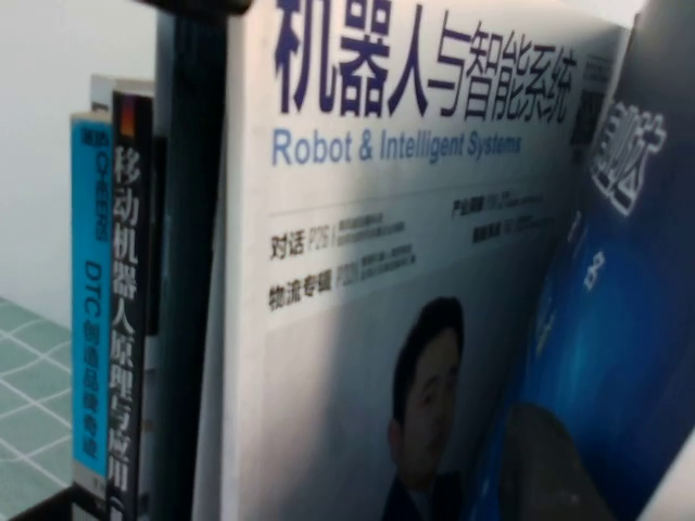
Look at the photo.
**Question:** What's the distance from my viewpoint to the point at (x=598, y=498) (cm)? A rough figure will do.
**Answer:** 8 cm

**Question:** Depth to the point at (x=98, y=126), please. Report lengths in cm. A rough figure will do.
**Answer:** 19 cm

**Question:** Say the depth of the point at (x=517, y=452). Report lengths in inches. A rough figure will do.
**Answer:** 4 in

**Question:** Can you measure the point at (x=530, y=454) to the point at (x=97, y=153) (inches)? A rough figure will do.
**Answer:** 6 in

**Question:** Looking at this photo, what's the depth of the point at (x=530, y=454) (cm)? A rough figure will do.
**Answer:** 9 cm

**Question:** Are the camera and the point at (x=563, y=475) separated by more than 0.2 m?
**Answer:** No

